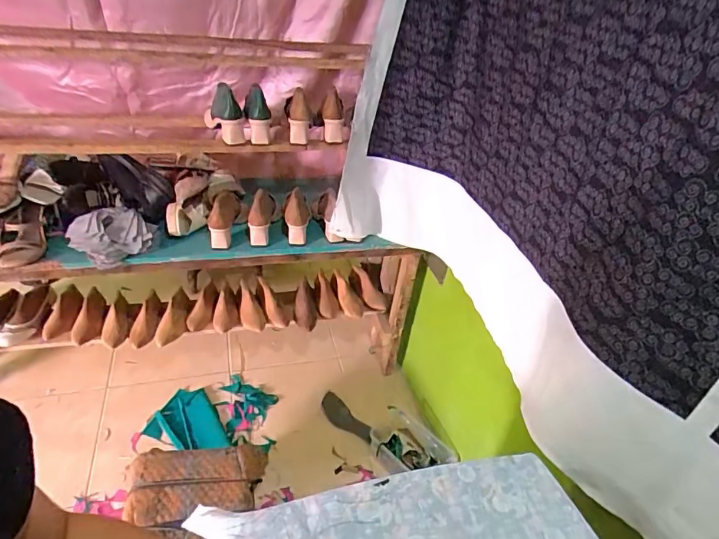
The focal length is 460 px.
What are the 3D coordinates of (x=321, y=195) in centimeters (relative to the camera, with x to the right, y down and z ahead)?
(-11.8, -23.1, 143.8)

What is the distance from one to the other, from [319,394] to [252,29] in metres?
1.18

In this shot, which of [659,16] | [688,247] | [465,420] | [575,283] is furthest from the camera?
[465,420]

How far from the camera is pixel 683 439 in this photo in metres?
0.63

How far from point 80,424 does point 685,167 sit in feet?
5.52

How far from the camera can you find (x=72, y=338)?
145.7cm

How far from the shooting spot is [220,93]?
1.08 meters

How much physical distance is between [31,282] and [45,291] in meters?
0.42

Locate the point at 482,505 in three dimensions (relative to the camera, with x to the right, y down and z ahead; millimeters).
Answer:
(169, 323, 634)

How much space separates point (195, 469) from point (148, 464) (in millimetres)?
111

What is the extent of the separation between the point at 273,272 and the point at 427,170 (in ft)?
3.58

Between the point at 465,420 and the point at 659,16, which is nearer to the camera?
the point at 659,16

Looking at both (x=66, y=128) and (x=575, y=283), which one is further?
(x=66, y=128)

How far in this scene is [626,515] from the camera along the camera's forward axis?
0.72m

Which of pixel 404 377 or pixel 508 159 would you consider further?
pixel 404 377

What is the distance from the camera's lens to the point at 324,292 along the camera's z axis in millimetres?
1675

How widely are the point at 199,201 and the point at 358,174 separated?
450mm

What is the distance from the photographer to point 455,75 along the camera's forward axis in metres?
1.20

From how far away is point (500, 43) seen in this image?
102.3 cm

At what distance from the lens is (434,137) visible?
1250 mm

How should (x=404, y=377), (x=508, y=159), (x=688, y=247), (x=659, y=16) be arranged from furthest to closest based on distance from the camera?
(x=404, y=377) → (x=508, y=159) → (x=659, y=16) → (x=688, y=247)

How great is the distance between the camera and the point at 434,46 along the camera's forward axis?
1.15 m

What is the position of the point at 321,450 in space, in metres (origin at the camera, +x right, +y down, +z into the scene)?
(-0.120, 0.575, 1.468)
